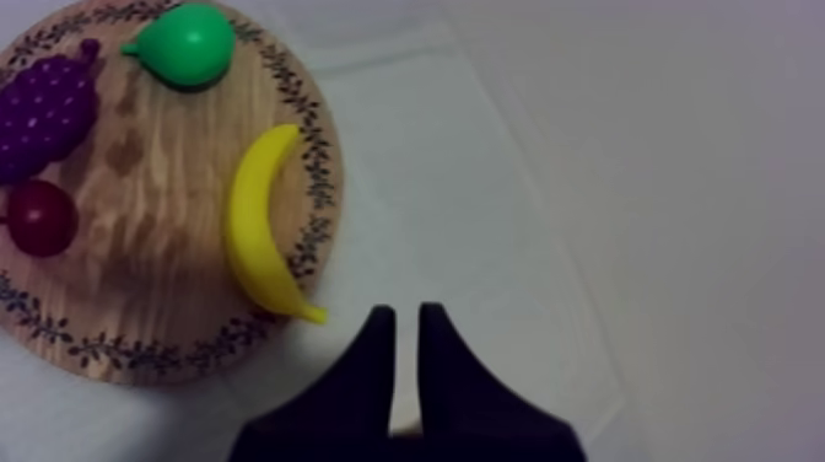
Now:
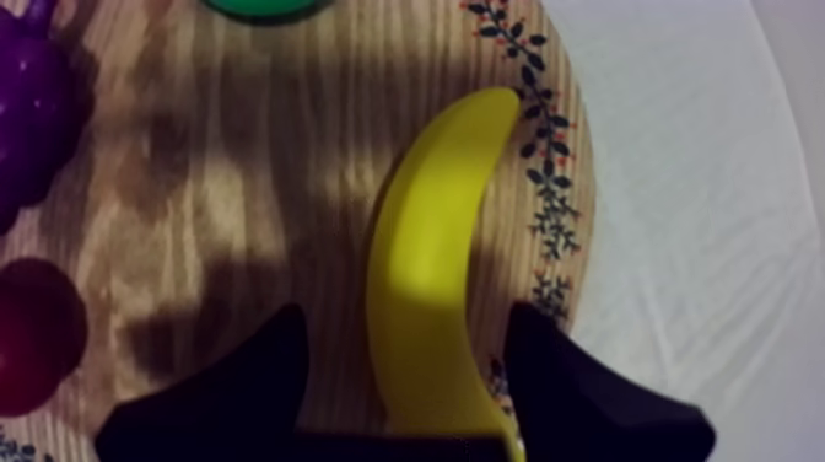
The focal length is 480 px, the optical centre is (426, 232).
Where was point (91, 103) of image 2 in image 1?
[96, 117]
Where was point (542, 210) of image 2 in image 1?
[313, 184]
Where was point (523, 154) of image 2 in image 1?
[303, 157]
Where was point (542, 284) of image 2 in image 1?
[313, 220]
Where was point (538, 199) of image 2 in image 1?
[310, 179]
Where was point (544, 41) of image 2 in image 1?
[317, 105]
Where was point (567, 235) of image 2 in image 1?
[327, 197]
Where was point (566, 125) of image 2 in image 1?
[327, 145]
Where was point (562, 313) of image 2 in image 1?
[325, 236]
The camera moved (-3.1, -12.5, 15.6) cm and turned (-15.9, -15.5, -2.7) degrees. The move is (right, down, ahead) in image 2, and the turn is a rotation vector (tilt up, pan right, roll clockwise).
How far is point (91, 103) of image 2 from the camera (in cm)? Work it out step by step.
In image 1: (96, 117)
Lens distortion: too large to triangulate
Depth: about 13.8 cm
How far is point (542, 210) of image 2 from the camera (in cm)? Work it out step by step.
In image 1: (313, 184)
Lens distortion: small
Corrected for the turn = (313, 184) rotated by (15.9, 15.5, 2.7) degrees = (448, 42)
Disparity in y = 42 - 210 = -168 px
Pixels from centre = 42 - 232 = -190 px
Depth = (focal length * move down - pixels from centre * move ahead) / disparity = (480 * (-12.5) - (-190) * 15.6) / (-168) = (-6000 - (-2964)) / (-168) = -3036 / (-168) = 18.1 cm
